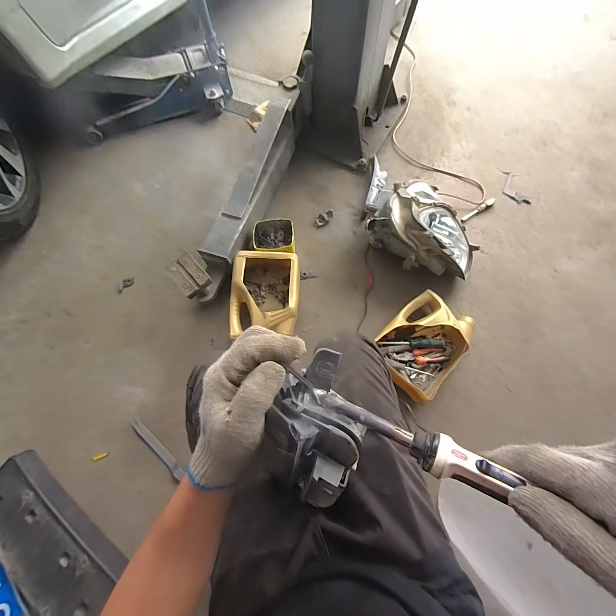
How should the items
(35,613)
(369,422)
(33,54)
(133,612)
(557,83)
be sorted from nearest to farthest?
(369,422), (133,612), (35,613), (33,54), (557,83)

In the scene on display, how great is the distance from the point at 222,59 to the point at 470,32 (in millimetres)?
1260

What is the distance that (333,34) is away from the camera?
0.874m

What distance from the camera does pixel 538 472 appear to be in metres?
0.175

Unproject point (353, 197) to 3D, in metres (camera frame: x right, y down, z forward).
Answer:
(0.178, -0.432, 1.078)

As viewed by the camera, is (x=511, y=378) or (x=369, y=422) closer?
(x=369, y=422)

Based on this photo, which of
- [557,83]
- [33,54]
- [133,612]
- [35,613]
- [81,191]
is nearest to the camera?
[133,612]

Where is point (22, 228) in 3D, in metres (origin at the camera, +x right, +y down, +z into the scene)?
(-1.026, -0.288, 0.991)

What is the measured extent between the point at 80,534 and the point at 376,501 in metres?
0.747

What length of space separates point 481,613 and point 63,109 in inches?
71.90

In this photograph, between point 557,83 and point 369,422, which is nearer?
point 369,422

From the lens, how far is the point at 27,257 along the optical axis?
99.0cm

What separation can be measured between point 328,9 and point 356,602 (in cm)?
133.0

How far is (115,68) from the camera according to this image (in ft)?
3.528

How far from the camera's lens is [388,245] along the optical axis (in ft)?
2.939

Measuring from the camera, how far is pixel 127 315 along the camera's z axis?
0.924 metres

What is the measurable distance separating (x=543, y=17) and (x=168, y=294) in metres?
2.351

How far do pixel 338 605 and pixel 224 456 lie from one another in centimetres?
22.6

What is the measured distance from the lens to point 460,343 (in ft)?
2.644

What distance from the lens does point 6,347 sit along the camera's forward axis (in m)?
0.914

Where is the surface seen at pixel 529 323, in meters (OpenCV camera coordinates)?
(0.703, 0.051, 0.873)

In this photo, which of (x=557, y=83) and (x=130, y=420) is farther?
(x=557, y=83)

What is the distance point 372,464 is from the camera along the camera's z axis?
1.272 ft
